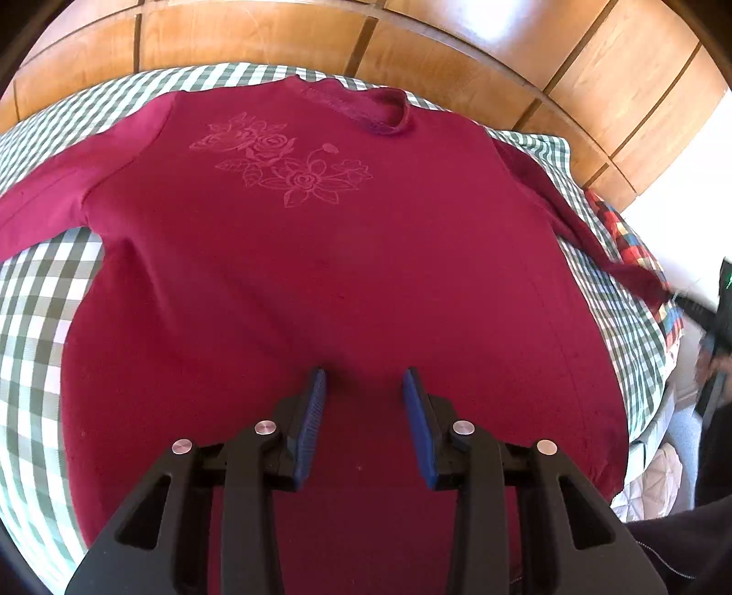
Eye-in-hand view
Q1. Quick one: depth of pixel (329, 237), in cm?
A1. 14.6 cm

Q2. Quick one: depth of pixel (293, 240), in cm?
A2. 13.8 cm

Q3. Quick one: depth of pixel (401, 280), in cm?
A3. 14.9 cm

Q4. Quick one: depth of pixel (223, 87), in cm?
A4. 19.4 cm

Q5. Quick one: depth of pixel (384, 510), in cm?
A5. 9.6 cm

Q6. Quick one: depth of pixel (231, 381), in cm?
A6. 10.0 cm

